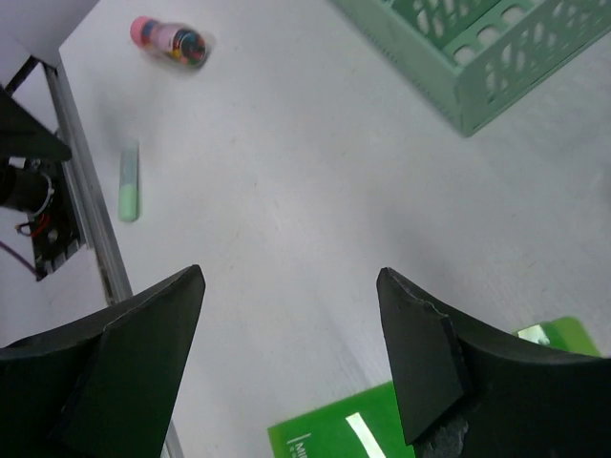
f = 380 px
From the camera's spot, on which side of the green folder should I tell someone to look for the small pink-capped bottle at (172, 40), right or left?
left
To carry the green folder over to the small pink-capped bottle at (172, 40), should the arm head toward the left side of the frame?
yes
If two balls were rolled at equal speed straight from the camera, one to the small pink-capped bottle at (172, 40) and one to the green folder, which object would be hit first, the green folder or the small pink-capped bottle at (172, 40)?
the green folder
